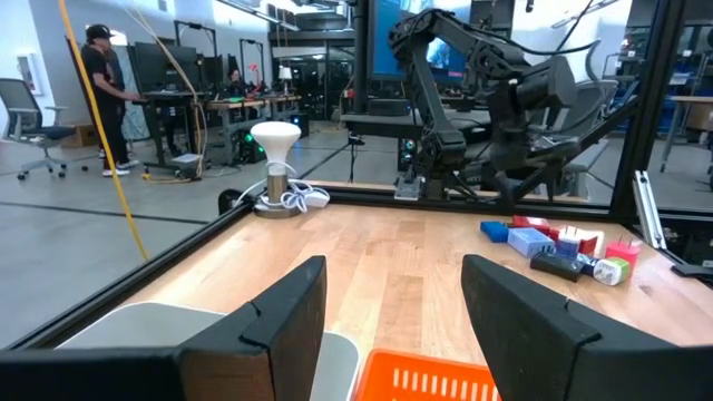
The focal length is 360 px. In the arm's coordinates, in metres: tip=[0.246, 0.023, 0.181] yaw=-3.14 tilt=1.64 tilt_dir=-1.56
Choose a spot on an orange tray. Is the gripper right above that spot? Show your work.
Orange tray: pixel (402, 377)
Going straight down, the gripper lands: below the image
Gap right in the image ≈ 0.022 m
Gap up in the image ≈ 0.113 m
Image right, in the arm's axes = (cos(yaw), sin(yaw)) = (cos(-3.14), sin(-3.14)) = (-1.000, -0.002)
Image up, in the arm's axes = (-sin(yaw), cos(yaw)) = (0.002, -1.000)
Move = gap right × image right + gap up × image up = 0.022 × (-1.000, -0.002) + 0.113 × (0.002, -1.000) = (-0.022, -0.113) m
Goal = tip + move = (0.246, 0.023) + (-0.022, -0.113) = (0.224, -0.090) m
Distance to move = √((-0.022)² + (-0.113)²) = 0.115 m
Lined up (within 0.02 m)? 0.115 ≥ 0.02, so no
